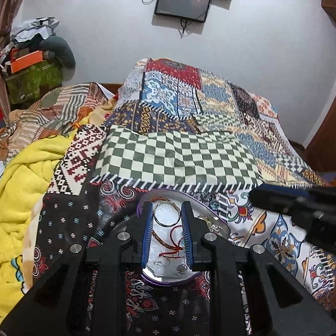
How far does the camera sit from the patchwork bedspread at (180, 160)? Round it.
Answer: 9 inches or so.
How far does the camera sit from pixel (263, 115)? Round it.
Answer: 24 inches or so.
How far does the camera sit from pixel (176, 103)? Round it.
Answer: 19 inches or so.
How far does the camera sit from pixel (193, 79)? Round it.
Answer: 23 inches or so.
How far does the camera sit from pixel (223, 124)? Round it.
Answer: 16 inches or so.
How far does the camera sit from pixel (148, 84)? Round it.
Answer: 18 inches or so.
